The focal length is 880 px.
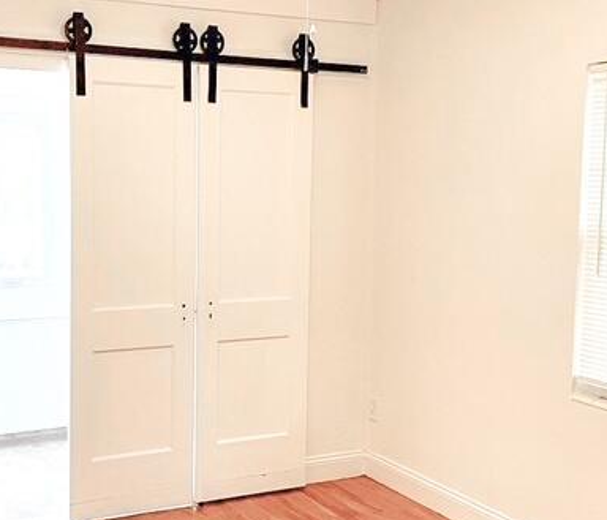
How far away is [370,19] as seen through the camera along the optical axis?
4578 mm

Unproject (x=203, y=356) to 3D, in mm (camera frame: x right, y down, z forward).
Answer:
(-485, 465, 4250)

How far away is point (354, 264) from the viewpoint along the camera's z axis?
4681 mm

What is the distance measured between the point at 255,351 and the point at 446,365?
93cm

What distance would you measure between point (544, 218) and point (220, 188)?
150cm

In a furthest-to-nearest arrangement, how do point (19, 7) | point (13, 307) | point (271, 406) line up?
point (13, 307) > point (271, 406) > point (19, 7)

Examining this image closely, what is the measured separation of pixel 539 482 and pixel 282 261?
1588 mm

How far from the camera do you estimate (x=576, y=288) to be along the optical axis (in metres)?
3.50

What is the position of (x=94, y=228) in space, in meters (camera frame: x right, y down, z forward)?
(-0.94, -0.14, 3.93)

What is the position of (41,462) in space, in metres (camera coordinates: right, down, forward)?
(-1.48, 1.15, 4.96)

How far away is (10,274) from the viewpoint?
5307mm

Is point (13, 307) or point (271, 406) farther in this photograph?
point (13, 307)

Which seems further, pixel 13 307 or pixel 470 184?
pixel 13 307

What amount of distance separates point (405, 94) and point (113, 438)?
220 centimetres

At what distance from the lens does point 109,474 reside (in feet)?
13.3

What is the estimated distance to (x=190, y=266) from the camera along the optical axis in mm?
4183

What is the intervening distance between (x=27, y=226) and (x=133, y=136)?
5.50 feet

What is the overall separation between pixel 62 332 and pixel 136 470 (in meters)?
1.64

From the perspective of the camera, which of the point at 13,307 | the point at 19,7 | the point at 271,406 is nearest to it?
the point at 19,7

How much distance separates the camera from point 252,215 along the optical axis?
4.31m

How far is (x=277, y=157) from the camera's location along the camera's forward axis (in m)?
4.35

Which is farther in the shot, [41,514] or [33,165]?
[33,165]

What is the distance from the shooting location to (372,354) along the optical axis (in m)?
4.74
